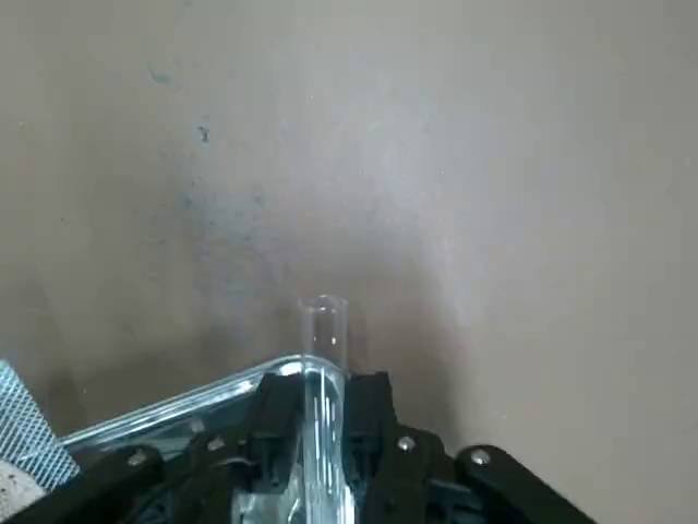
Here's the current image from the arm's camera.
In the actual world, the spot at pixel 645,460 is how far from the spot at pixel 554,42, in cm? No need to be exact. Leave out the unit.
19
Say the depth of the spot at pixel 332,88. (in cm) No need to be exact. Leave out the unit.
19
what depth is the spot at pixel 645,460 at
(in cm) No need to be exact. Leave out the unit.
19
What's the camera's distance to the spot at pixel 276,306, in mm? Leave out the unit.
194
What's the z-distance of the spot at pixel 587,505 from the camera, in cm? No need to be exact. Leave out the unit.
19
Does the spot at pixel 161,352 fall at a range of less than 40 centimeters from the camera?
Yep.
